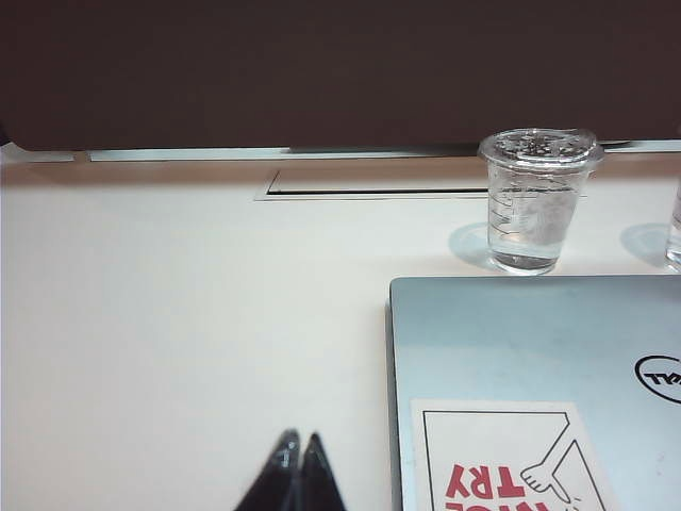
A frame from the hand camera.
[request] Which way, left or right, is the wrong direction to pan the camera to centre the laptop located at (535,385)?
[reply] Left.
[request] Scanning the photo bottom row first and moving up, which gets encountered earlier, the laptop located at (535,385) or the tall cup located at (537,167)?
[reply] The laptop.
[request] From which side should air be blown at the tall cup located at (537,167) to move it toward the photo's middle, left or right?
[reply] Right.
